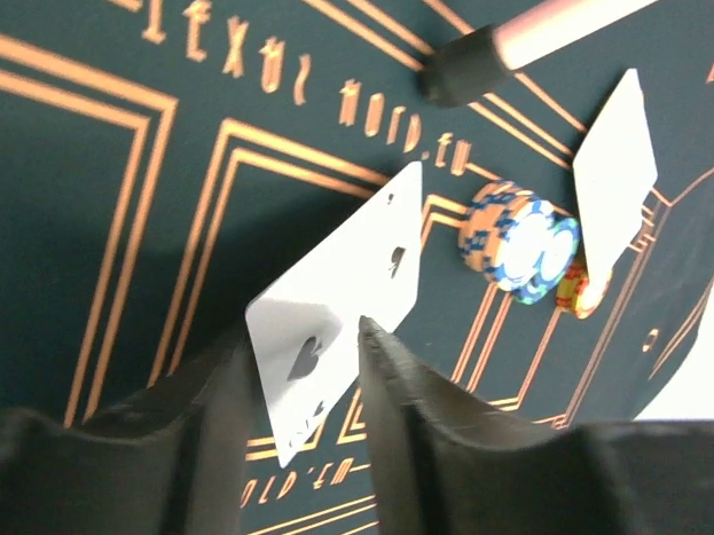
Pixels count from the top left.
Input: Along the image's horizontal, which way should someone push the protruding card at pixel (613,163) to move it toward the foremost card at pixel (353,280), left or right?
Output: Left.
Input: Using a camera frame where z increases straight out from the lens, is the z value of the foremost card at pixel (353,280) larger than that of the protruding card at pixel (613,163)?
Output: No.
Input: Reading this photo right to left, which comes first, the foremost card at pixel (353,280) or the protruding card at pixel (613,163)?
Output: The protruding card.
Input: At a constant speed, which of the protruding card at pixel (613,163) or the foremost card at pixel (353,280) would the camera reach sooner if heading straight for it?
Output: The foremost card.
